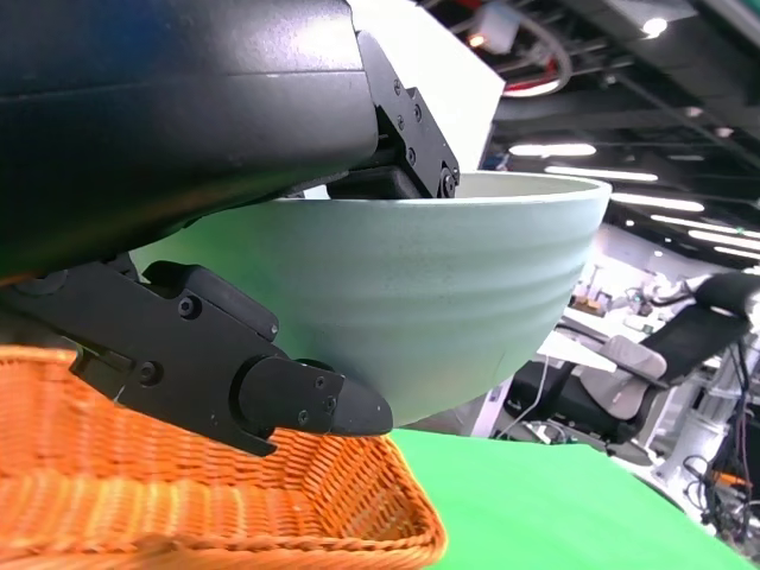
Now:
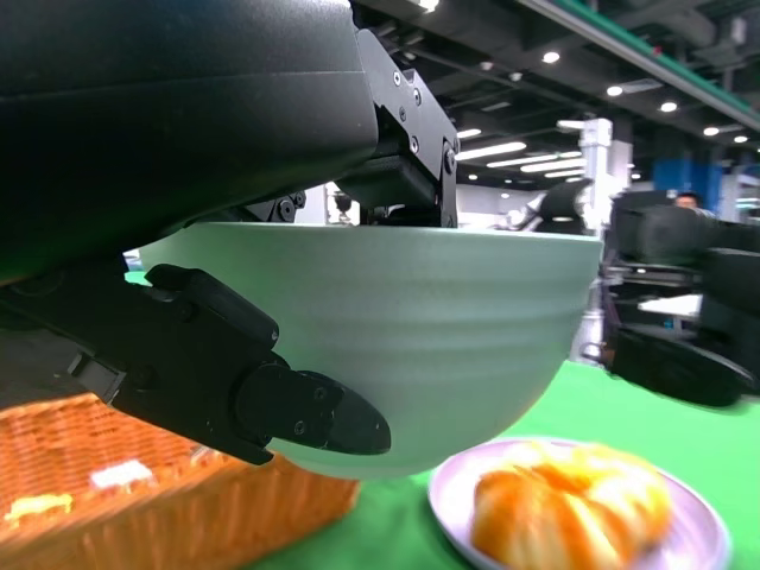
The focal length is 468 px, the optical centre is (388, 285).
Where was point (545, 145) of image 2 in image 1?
[728, 215]
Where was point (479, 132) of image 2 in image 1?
[655, 179]
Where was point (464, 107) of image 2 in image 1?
[649, 148]
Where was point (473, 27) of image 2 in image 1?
[694, 65]
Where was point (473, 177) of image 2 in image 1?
[629, 223]
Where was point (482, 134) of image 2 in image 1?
[657, 182]
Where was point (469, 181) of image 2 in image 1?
[624, 225]
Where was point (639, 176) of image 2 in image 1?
out of view
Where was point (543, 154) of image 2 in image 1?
[721, 225]
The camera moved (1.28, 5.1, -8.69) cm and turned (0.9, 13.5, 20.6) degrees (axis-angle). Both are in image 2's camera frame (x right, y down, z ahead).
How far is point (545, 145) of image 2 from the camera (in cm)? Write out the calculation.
In image 1: (728, 215)
Lens distortion: small
Corrected for the turn = (728, 215) rotated by (-0.9, -13.5, -20.6) degrees = (545, 147)
Disparity in y = 147 - 145 = 2 px, too small to triangulate
Depth by eye: about 603.9 cm
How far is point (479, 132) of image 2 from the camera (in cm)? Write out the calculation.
In image 1: (655, 179)
Lens distortion: small
Corrected for the turn = (655, 179) rotated by (-0.9, -13.5, -20.6) degrees = (479, 135)
Disparity in y = 135 - 132 = 3 px, too small to triangulate
Depth by eye: about 621.8 cm
